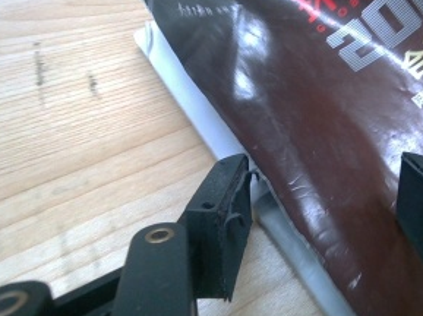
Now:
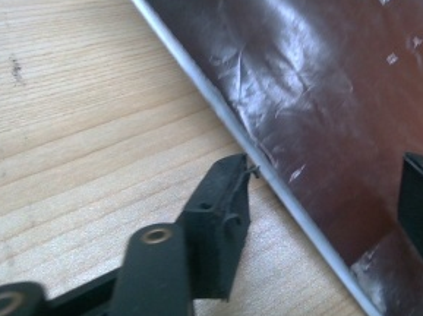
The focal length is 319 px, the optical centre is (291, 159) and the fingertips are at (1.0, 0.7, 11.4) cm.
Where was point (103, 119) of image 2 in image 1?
[169, 129]
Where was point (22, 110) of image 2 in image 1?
[100, 122]
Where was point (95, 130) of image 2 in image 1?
[164, 140]
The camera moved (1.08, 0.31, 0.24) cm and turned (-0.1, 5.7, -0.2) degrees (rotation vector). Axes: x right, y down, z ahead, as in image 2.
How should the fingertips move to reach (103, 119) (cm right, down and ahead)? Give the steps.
Same point in image 1: (169, 129)
Lens distortion: small
Corrected for the turn = (169, 129) rotated by (0.1, -5.7, 0.2) degrees = (131, 127)
Shift in x = 131 - 103 = 28 px
Pixels from centre = 131 - 291 = -160 px
Depth = (focal length * move right - pixels from centre * move ahead) / shift = (319 * 1.08 - (-160) * 0.24) / 28 = (344.52 - (-38.4)) / 28 = 382.92 / 28 = 13.7 cm
Right of the camera: about -8.2 cm
Down from the camera: about -1.8 cm
From the fingertips = (right, down, depth) - fingertips = (-8.2, -1.8, 13.7) - (1.0, 0.7, 11.4) = (-9.2, -2.5, 2.3) cm
If I closed now, would that point be between the fingertips? no
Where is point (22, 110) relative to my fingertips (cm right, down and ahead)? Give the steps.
Same point in image 1: (100, 122)
Lens distortion: small
Corrected for the turn = (100, 122) rotated by (0.1, -5.7, 0.2) degrees = (54, 118)
Shift in x = 54 - 22 = 32 px
Pixels from centre = 54 - 291 = -237 px
Depth = (focal length * move right - pixels from centre * move ahead) / shift = (319 * 1.08 - (-237) * 0.24) / 32 = (344.52 - (-56.88)) / 32 = 401.4 / 32 = 12.5 cm
Right of the camera: about -10.7 cm
Down from the camera: about -2.0 cm
From the fingertips = (right, down, depth) - fingertips = (-10.7, -2.0, 12.5) - (1.0, 0.7, 11.4) = (-11.7, -2.7, 1.1) cm
If I closed now, would that point be between the fingertips? no
